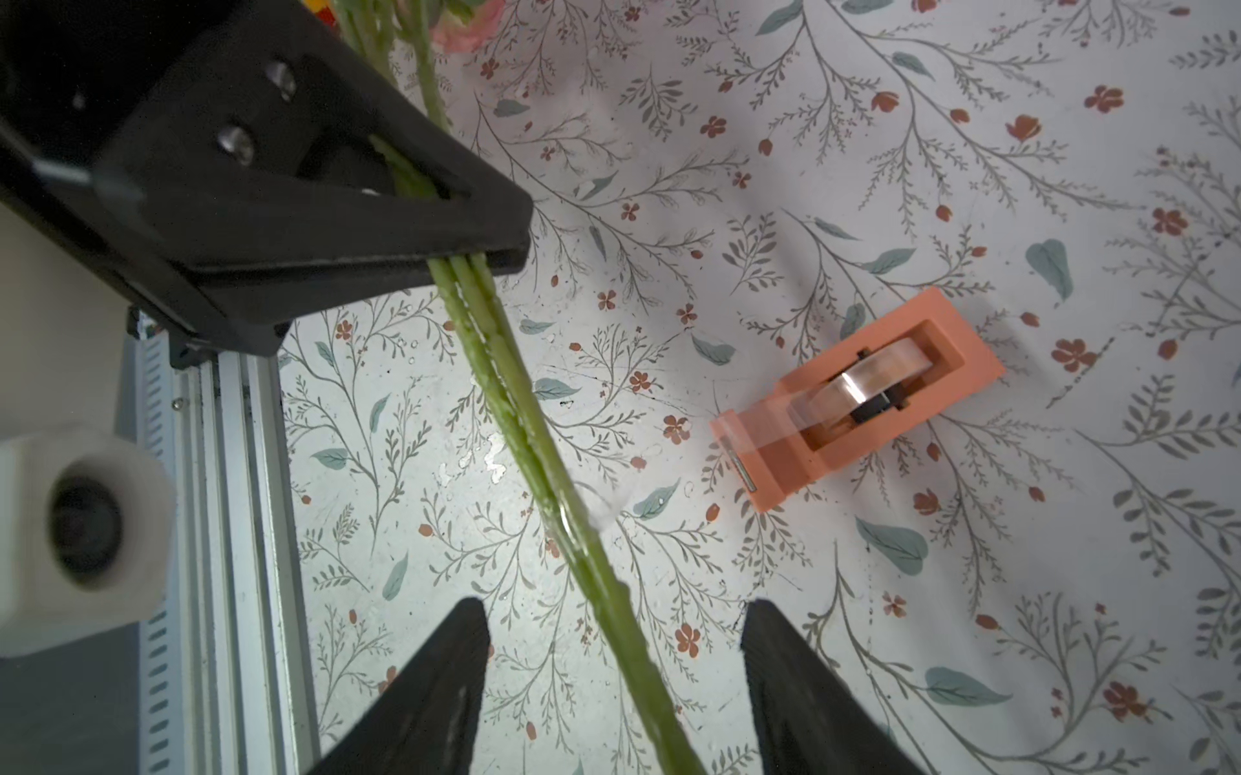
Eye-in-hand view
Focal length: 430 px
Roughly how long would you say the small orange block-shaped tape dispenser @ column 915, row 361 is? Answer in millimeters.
The true length of the small orange block-shaped tape dispenser @ column 915, row 361, not its pixel size, is 112mm.
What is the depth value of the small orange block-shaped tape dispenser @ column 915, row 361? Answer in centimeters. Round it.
The small orange block-shaped tape dispenser @ column 915, row 361 has a depth from the camera of 17cm.
